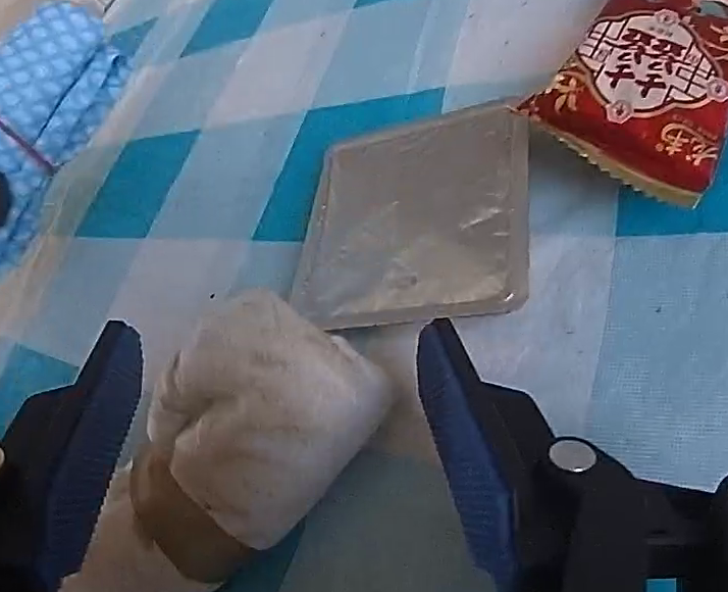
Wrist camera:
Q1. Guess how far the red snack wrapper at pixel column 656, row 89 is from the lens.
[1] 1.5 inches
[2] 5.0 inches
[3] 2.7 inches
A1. 2

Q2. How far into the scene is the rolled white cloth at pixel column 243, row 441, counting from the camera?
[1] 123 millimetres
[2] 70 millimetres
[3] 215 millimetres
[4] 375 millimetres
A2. 1

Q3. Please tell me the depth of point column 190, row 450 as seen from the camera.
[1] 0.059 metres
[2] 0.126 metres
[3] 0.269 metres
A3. 2

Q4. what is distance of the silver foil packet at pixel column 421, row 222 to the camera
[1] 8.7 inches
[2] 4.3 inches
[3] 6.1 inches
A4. 3

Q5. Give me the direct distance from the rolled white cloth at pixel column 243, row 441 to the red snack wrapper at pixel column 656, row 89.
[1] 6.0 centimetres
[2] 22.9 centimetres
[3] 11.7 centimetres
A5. 3

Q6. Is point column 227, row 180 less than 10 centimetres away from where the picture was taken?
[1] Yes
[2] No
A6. 2

